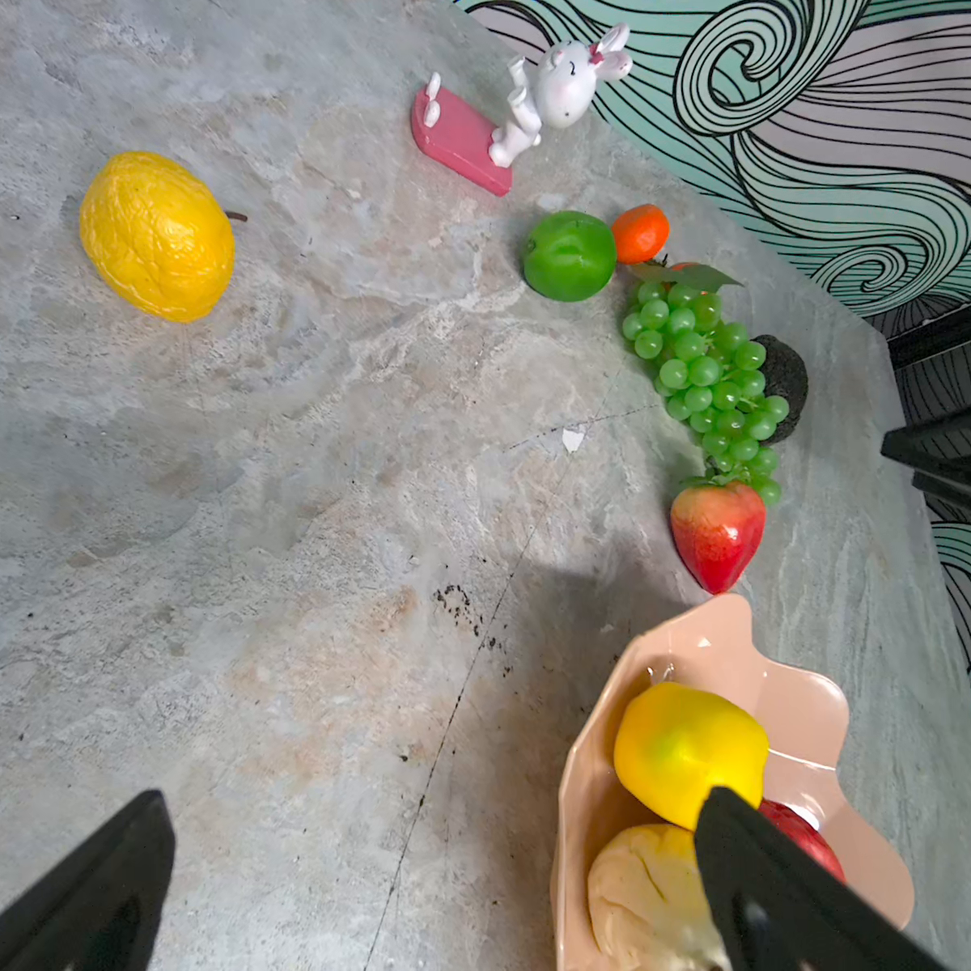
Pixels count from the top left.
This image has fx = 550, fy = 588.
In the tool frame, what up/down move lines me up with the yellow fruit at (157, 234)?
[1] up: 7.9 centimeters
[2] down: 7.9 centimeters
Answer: [1] up: 7.9 centimeters
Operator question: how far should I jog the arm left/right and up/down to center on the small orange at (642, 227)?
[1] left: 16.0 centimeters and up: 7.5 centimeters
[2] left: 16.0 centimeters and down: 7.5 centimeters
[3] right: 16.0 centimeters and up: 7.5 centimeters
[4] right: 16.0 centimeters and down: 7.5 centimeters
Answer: [3] right: 16.0 centimeters and up: 7.5 centimeters
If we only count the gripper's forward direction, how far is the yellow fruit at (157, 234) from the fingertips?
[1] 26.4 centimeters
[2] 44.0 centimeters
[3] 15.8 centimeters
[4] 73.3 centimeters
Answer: [3] 15.8 centimeters
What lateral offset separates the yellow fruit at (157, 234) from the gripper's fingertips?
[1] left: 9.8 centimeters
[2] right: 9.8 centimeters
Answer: [1] left: 9.8 centimeters
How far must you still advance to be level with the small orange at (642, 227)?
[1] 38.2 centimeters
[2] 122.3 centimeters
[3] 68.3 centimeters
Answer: [1] 38.2 centimeters
